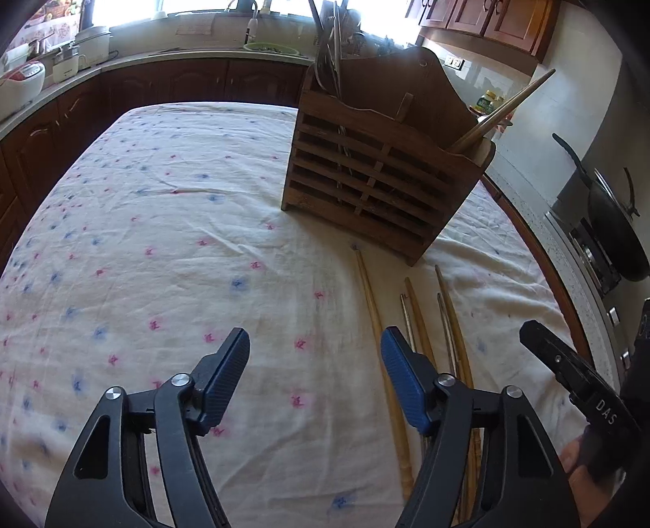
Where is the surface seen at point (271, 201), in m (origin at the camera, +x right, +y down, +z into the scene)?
(-0.040, -0.063, 0.235)

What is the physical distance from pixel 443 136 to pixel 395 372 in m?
0.20

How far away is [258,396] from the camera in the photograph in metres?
0.13

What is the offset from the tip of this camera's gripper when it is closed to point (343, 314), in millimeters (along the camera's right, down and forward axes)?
(22, -1, 48)

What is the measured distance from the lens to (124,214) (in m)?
0.18

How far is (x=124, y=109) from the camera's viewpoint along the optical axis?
0.82 metres

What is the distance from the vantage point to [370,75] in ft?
0.55

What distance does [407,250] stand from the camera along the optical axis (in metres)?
0.22

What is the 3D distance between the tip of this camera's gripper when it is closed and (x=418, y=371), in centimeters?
6.4

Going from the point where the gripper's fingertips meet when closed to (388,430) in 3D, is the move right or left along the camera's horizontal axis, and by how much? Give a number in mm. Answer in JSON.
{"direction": "right", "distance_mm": 49}

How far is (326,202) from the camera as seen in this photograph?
0.702ft

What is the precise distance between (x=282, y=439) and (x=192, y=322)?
0.298 feet

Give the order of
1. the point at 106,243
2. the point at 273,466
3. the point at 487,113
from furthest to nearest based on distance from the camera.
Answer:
the point at 487,113 > the point at 106,243 > the point at 273,466

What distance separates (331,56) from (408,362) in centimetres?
19.8

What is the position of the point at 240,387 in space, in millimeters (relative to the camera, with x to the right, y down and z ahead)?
(-42, 70, 130)

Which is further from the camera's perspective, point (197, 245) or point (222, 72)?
point (222, 72)

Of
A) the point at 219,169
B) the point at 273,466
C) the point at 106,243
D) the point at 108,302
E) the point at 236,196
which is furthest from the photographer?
the point at 219,169

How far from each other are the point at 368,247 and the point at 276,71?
3.686 feet

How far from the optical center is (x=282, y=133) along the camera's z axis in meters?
0.34

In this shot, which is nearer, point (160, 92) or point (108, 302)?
point (108, 302)

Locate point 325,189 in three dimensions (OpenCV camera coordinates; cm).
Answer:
(1.1, -6.5, 20.4)

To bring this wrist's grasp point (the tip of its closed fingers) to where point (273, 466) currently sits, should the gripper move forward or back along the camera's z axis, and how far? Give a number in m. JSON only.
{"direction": "back", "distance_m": 0.026}

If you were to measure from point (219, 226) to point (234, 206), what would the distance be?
3.0cm

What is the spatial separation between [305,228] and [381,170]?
0.277 feet

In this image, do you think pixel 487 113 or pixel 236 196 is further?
pixel 487 113

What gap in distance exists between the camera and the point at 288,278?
185 mm

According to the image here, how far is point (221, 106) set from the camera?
365mm
